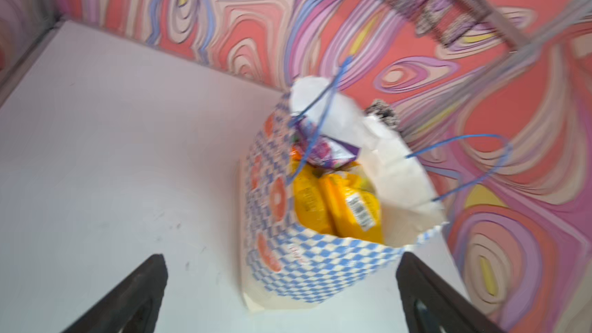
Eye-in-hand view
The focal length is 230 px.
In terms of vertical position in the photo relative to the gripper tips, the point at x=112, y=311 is further down.
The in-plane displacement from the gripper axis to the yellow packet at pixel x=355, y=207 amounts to 11 cm to the right and 14 cm down.
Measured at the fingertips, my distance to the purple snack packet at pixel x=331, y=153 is 32 cm.
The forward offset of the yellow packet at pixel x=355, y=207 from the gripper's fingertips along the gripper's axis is 18 cm.
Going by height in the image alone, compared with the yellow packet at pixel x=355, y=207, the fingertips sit lower.
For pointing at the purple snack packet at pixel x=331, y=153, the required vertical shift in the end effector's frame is down.
